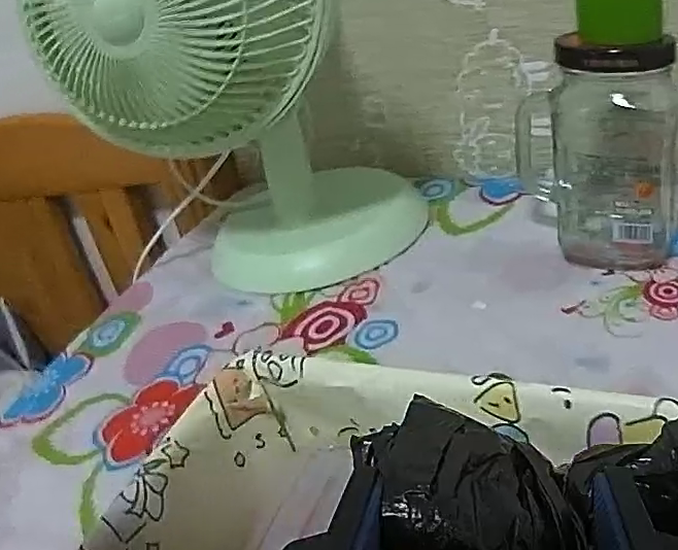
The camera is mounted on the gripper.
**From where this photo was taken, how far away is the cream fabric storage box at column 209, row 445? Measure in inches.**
7.4

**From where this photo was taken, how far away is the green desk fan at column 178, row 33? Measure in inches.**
12.6

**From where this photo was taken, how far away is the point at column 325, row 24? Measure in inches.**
12.8

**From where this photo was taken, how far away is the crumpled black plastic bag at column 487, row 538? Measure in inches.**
4.0

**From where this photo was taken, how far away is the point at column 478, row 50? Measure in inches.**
19.0

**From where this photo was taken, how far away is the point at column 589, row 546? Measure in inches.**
4.0

